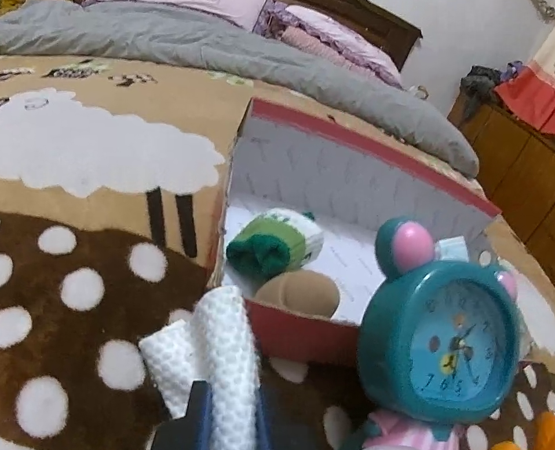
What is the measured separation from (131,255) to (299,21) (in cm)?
150.2

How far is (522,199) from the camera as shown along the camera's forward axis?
4.981 ft

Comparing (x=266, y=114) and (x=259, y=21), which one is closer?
(x=266, y=114)

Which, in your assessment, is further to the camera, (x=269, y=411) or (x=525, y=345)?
(x=525, y=345)

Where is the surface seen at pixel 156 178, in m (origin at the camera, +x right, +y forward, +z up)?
(-0.106, 0.304, 0.045)

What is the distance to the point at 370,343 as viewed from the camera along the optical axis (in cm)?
15.8

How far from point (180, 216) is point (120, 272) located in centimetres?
8.0

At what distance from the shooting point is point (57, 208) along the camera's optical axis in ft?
0.76

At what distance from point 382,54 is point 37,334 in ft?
6.09

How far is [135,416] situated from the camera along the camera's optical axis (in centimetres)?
13.9

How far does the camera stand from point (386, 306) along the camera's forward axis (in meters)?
0.16

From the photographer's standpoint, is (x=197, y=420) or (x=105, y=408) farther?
(x=105, y=408)

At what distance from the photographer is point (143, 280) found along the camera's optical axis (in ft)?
0.67

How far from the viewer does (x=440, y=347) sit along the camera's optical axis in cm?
16.7

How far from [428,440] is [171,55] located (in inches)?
36.34

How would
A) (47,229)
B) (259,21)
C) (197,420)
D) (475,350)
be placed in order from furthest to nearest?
(259,21) > (47,229) > (475,350) > (197,420)

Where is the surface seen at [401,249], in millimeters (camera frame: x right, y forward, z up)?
(61, 167, -10)

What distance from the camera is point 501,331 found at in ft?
0.59

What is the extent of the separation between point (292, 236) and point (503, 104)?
225.8 centimetres

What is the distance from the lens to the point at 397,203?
338 mm

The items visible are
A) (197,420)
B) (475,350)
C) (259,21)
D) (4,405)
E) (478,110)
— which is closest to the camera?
(197,420)

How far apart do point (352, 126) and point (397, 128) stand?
0.722 feet

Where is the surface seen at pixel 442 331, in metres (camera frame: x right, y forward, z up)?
(0.090, 0.169, -0.052)
